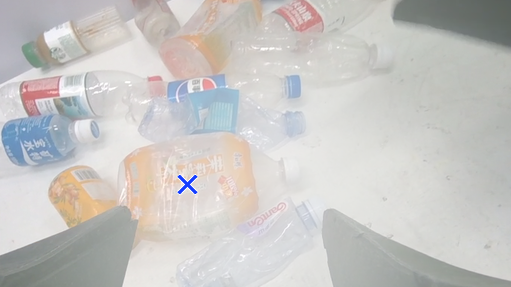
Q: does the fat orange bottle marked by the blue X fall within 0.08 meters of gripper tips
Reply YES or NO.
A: NO.
